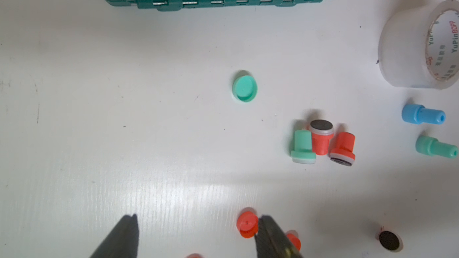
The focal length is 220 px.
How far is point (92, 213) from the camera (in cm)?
20.6
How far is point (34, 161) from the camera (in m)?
0.19
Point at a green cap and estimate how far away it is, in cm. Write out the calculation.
Location: (243, 88)
Endpoints: (232, 88), (257, 88)
Span in the image = 257 - 232 = 25 px
Physical span: about 2.8 cm
Depth = focal length * physical span / span in the image = 220 * 2.8 / 25 = 24.6 cm
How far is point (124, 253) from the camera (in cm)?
7.9
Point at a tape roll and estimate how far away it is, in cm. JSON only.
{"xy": [426, 34], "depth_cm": 25.1}
